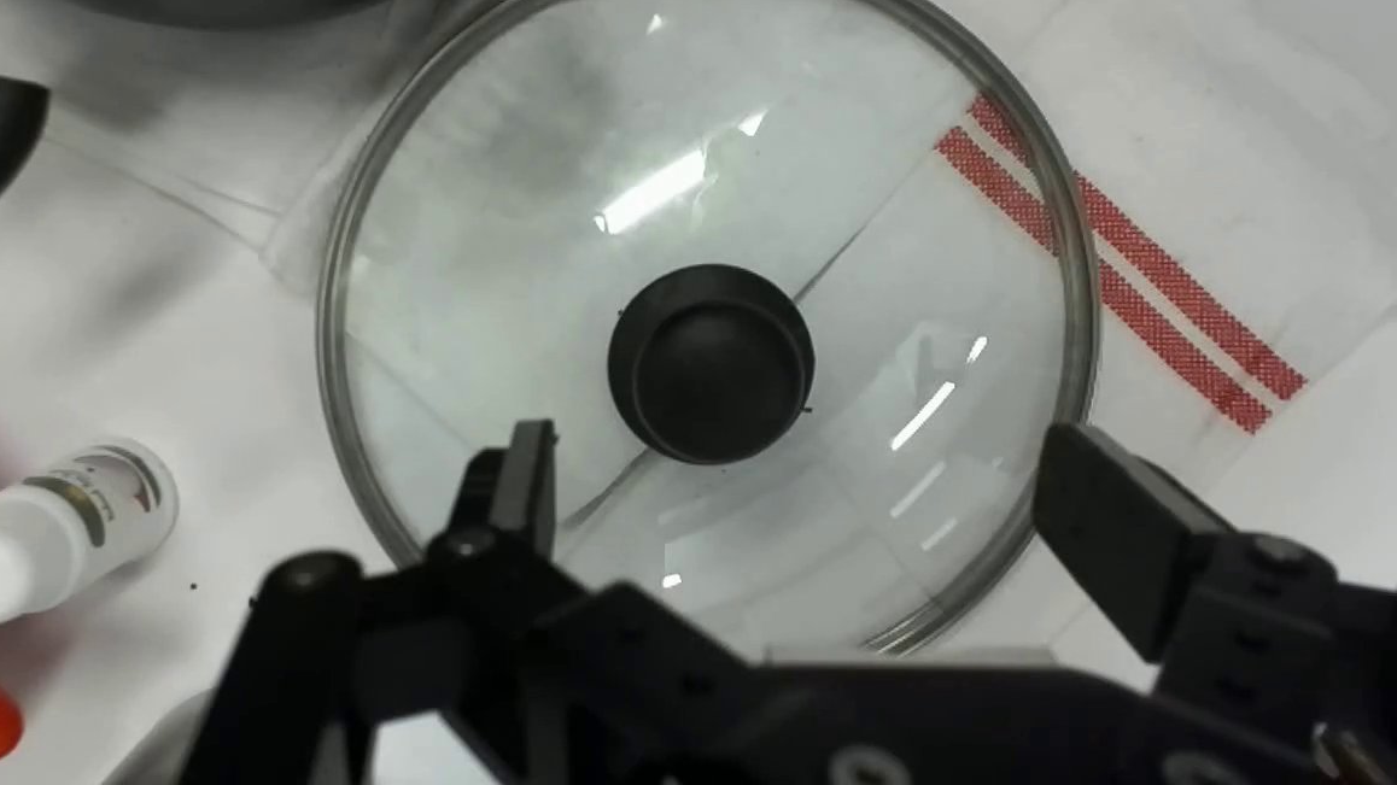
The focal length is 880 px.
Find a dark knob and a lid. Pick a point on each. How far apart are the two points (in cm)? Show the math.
Dark knob: pixel (713, 343), depth ≈ 23.7 cm
Lid: pixel (702, 244), depth ≈ 28.7 cm
Gap in the image plane ≈ 3.3 cm
Depth gap = 28.7 − 23.7 = 5.0 cm
Total distance = √(gap in the image plane² + depth gap²) = √(3.3² + 5.0²) = 6.0 cm
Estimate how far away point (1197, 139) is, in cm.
27.7
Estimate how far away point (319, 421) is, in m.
0.31
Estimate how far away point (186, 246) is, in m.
0.30
